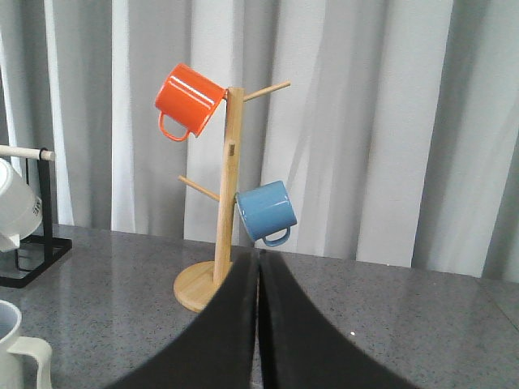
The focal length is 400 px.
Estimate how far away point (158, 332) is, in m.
0.480
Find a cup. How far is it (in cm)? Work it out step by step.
Pixel: (265, 208)
Edge pixels: (243, 223), (292, 207)
Size in the image = √((292 − 243)² + (223 − 207)²) = 52 px
Physical size ≈ 6.8 cm
Distance = focal length × physical size ÷ size in the image = 400 × 6.8 ÷ 52 = 52.3 cm
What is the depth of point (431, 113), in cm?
61.4
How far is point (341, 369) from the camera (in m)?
0.061
